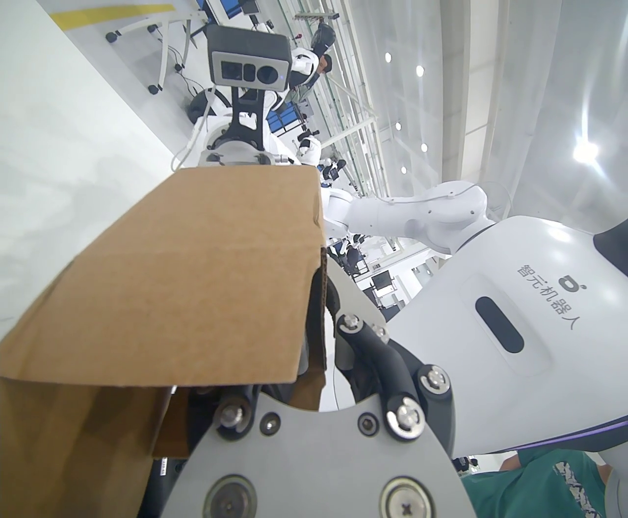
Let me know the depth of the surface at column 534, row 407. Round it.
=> Roughly 22 cm
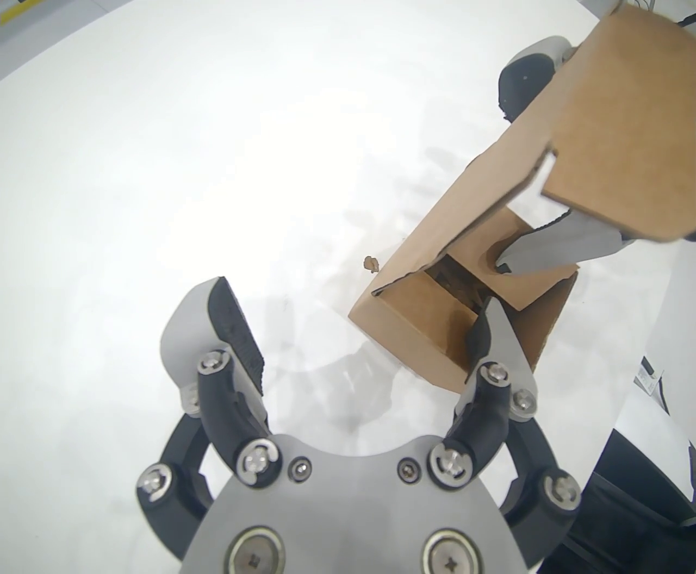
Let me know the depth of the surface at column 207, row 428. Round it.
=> Roughly 6 cm
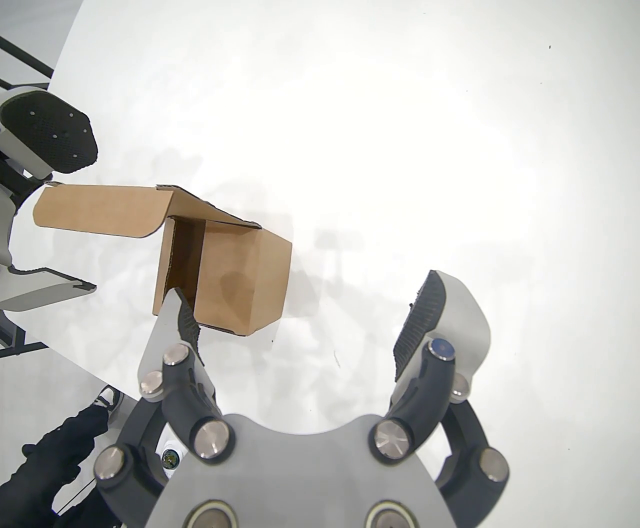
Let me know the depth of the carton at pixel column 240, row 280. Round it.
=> Roughly 18 cm
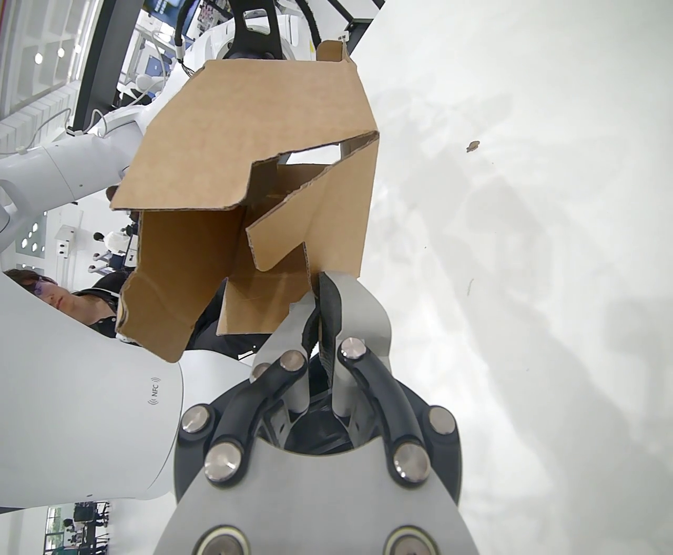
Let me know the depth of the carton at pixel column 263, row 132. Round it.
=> Roughly 10 cm
